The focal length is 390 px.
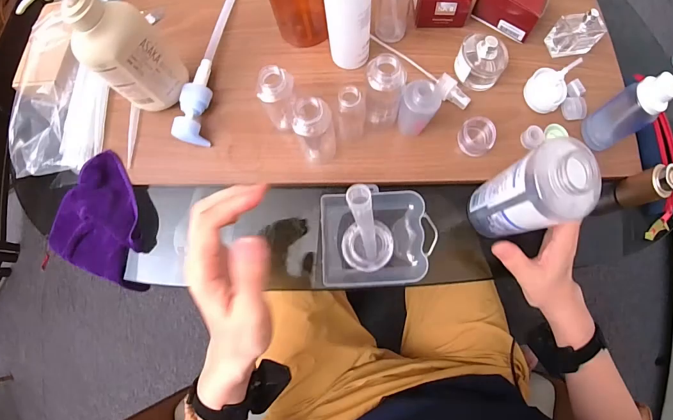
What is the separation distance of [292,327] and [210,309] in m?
0.234

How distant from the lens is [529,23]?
1.316ft

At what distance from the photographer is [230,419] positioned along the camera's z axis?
1.063 feet

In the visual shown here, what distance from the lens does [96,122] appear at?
43.4 cm

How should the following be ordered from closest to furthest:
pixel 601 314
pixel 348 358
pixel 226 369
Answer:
pixel 226 369, pixel 348 358, pixel 601 314

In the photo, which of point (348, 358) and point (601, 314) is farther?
point (601, 314)

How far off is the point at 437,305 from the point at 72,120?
642mm

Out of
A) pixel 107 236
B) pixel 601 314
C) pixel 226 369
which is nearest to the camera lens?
pixel 226 369

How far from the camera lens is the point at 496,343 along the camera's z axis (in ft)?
1.859

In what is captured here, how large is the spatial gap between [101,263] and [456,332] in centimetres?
53.9

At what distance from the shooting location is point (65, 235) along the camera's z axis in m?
0.428

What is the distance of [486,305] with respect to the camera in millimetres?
625

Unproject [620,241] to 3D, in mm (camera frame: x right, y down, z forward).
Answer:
(882, 121, 984)

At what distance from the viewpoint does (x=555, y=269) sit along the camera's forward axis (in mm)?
340

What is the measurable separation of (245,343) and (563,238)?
0.298m

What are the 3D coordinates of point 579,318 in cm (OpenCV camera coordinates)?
(26.3, 12.4, 35.5)

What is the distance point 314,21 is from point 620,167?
16.77 inches

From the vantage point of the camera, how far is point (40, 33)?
1.339ft

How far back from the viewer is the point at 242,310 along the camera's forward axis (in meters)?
0.269

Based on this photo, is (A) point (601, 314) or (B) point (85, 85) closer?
(B) point (85, 85)

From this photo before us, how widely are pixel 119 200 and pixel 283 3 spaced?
0.297m

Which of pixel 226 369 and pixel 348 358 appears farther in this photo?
pixel 348 358

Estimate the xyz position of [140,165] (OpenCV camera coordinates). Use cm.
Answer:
(-23.6, -5.0, 43.0)
